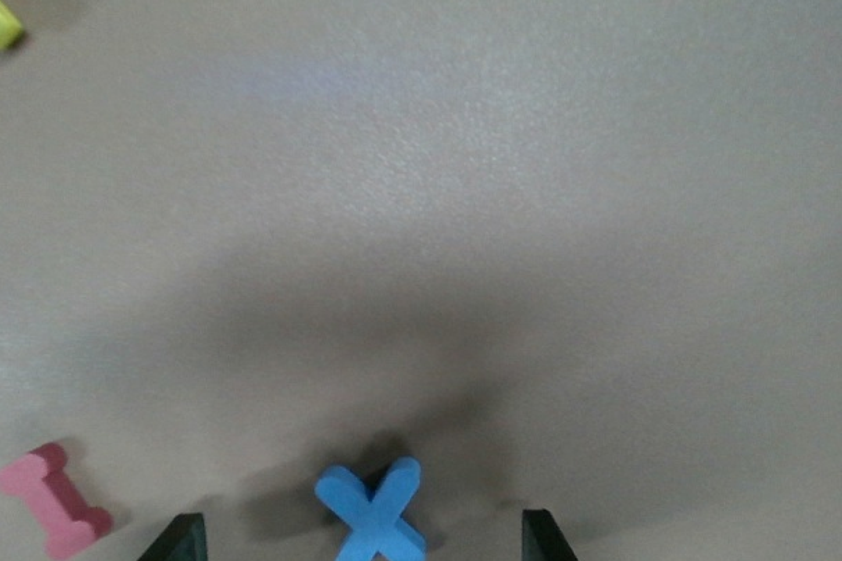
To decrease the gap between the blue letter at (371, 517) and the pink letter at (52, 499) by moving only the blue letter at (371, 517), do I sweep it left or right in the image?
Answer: left
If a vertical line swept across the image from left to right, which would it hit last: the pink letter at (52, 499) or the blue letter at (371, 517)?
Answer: the blue letter
